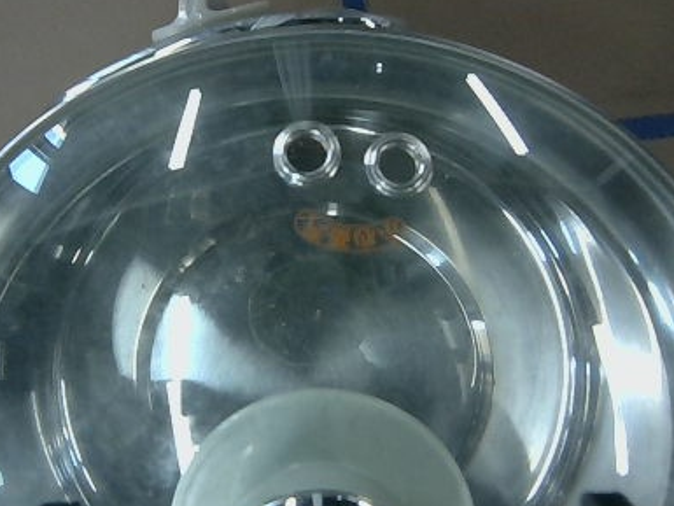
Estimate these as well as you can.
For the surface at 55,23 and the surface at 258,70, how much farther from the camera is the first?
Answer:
11.7 cm.
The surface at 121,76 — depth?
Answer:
20.0 cm.
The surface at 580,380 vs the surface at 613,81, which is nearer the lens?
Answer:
The surface at 580,380.
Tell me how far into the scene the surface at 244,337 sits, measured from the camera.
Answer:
28.6 cm.
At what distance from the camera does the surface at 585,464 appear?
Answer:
28.1 cm.
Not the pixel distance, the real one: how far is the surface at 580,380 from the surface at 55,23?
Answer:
24.5 cm.
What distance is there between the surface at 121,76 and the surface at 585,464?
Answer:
19.6 cm.
